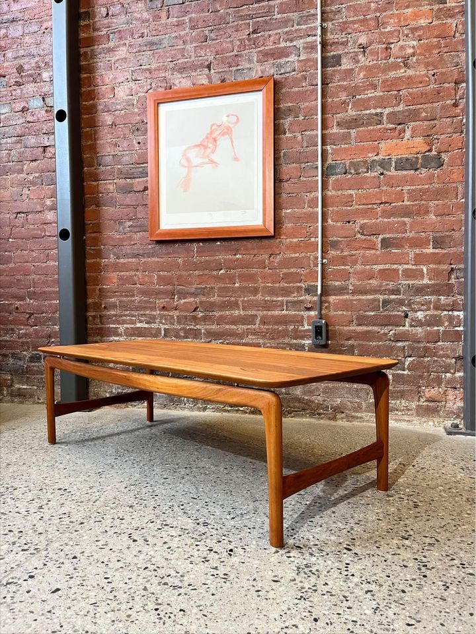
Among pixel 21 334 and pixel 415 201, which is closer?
pixel 415 201

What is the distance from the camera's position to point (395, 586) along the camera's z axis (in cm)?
109

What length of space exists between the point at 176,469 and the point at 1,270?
2.07m

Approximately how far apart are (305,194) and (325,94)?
54cm

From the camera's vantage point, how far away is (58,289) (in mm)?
2957

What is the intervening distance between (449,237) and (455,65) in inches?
33.6

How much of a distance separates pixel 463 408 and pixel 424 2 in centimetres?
207

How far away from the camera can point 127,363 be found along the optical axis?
1.68 meters

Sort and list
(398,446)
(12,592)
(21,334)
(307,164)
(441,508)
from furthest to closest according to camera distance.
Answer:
(21,334) > (307,164) > (398,446) > (441,508) > (12,592)

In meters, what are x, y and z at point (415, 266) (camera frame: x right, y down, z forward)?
(0.92, -0.26, 2.42)

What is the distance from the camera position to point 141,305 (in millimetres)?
2877

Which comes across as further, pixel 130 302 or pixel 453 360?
pixel 130 302

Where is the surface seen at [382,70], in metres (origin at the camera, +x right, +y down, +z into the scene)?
(0.75, -1.28, 2.42)

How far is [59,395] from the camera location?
9.89 feet

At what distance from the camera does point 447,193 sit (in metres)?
2.36

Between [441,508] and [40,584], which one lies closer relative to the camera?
[40,584]

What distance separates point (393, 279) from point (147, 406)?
60.4 inches

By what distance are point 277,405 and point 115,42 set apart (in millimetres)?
2635

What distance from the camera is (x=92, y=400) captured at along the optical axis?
224 centimetres

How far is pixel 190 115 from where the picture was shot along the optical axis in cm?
271

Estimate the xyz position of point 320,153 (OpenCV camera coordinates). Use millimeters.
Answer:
(442, -879, 2494)

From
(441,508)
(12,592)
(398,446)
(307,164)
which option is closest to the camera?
(12,592)

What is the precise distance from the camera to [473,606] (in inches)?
40.3
